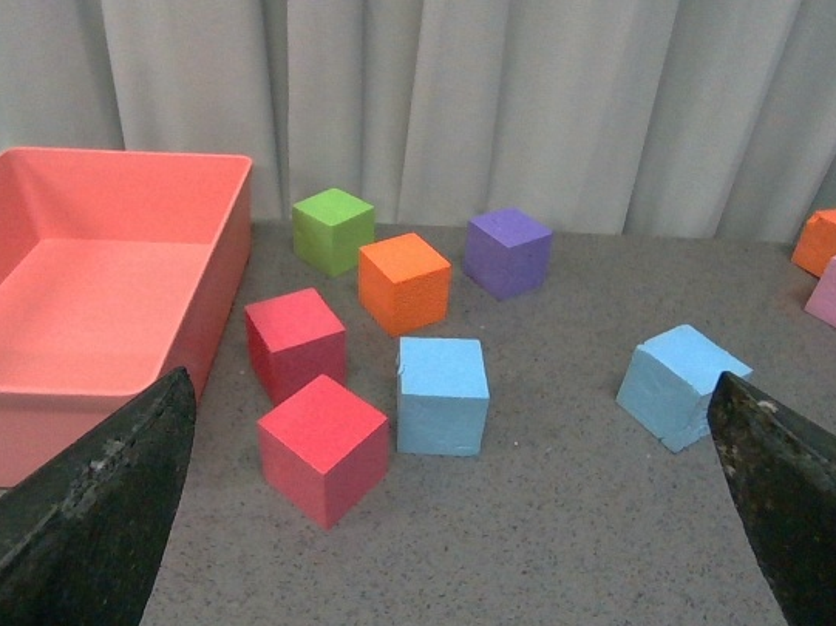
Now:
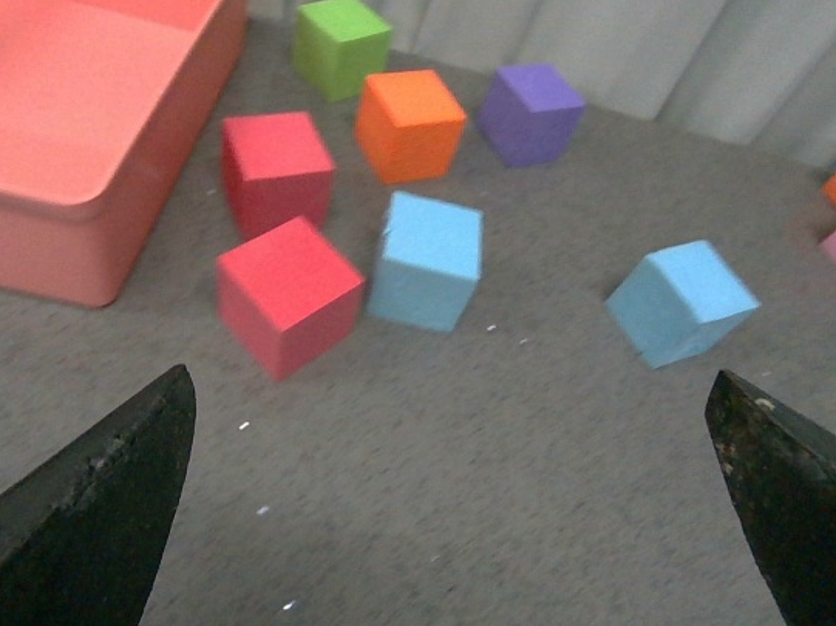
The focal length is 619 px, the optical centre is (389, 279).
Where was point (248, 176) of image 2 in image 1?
[272, 349]
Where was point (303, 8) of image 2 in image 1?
[297, 206]
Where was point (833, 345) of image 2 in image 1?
out of view
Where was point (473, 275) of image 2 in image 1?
[485, 395]
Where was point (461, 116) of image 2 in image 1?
[447, 264]
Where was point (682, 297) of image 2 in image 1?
[678, 377]
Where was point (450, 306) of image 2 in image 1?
[471, 429]
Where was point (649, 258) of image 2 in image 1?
[640, 349]
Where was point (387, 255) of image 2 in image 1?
[404, 392]
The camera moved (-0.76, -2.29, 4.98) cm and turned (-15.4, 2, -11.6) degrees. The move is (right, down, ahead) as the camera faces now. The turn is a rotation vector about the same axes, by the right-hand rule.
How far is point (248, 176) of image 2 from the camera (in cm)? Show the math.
Same point in image 1: (272, 349)
Lens distortion: small
Without the rotation = (272, 349) rotated by (15.4, -2, 11.6) degrees = (253, 155)
Disparity in y = 155 − 176 = -21 px
Pixels from centre = 155 − 279 = -124 px
Depth = (focal length × move down − pixels from centre × move ahead) / disparity = (619 × (-2.29) − (-124) × 4.98) / (-21) = (-1417.51 − (-617.52)) / (-21) = -799.99 / (-21) = 38.1 cm
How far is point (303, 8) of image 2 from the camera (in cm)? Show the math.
Same point in image 1: (297, 206)
Lens distortion: small
Without the rotation = (297, 206) rotated by (15.4, -2, 11.6) degrees = (303, 6)
Disparity in y = 6 − 8 = -2 px, too small to triangulate
Depth ≈ 52.8 cm
